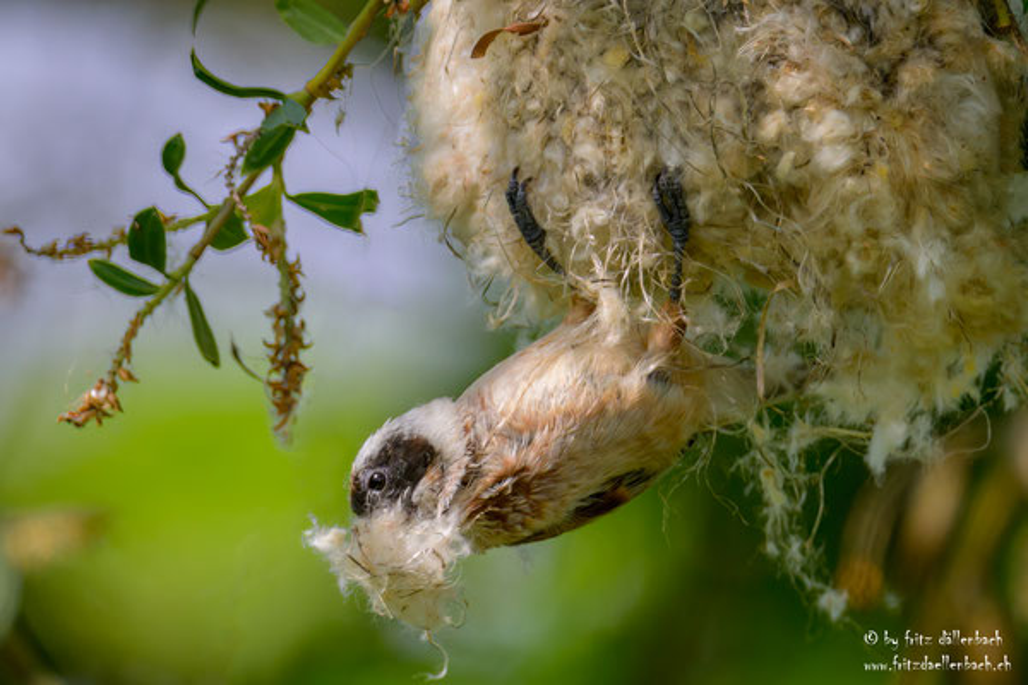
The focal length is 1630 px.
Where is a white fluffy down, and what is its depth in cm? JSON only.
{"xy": [398, 565], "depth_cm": 28.0}
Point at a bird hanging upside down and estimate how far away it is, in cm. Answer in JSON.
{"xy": [530, 439], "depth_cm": 28.6}
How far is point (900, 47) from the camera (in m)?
0.27
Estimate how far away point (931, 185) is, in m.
0.27
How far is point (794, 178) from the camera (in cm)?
27.0
